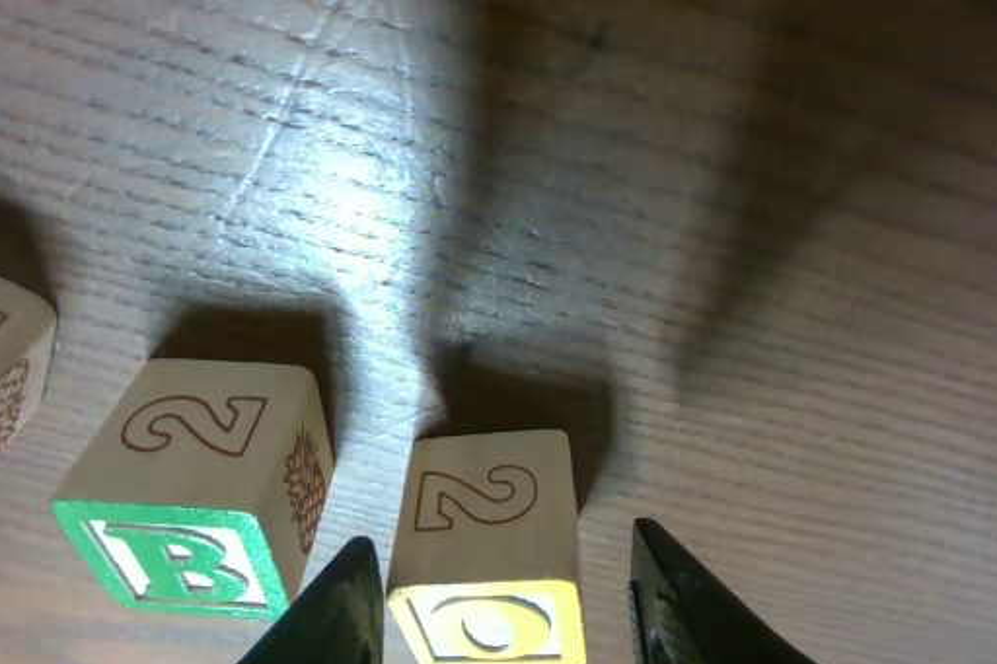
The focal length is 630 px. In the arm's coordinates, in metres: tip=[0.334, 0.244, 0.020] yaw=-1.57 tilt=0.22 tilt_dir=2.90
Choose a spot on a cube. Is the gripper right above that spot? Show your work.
Cube: at (485, 546)
Where the gripper would land: (485, 579)
Gap right in the picture: about 0.000 m
Gap up in the picture: about 0.006 m
Picture right, in the arm's axes = (cos(yaw), sin(yaw)) = (cos(-1.57), sin(-1.57)) = (0.001, -1.000)
Picture up, in the arm's axes = (-sin(yaw), cos(yaw)) = (1.000, 0.001)
Move = gap right * picture right + gap up * picture up = 0.000 * (0.001, -1.000) + 0.006 * (1.000, 0.001) = (0.006, 0.000) m
Goal = tip + move = (0.334, 0.244) + (0.006, 0.000) = (0.340, 0.244) m
Distance to move = sqrt(0.006^2 + 0.000^2) = 0.006 m
Lined up (within 0.02 m)? 0.006 < 0.02, so yes
